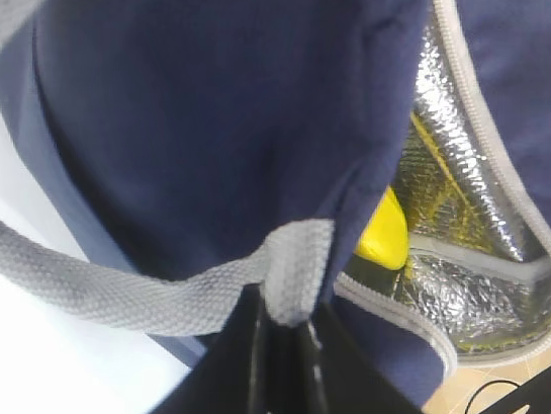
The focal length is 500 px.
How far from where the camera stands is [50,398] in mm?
246

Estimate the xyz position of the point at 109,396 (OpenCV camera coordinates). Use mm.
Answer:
(-85, 97, 260)

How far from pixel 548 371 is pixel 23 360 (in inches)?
21.43

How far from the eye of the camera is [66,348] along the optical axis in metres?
0.247

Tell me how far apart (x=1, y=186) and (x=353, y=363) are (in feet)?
0.658

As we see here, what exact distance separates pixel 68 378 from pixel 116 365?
23 millimetres

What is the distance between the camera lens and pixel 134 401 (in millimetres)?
267

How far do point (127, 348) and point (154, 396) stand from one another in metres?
0.032

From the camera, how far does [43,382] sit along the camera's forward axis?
0.799 ft

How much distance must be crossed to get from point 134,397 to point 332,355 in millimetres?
213

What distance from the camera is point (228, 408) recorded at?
0.071 m

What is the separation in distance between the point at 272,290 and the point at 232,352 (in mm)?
18

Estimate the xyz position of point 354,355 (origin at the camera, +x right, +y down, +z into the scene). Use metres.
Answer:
(0.013, 0.025, 0.086)

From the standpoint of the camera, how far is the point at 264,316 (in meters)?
0.099

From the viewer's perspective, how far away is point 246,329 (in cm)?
9.4

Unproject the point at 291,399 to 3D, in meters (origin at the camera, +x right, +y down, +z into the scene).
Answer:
(0.003, 0.036, 0.096)

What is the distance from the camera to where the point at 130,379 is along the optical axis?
0.871 ft

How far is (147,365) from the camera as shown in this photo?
269mm
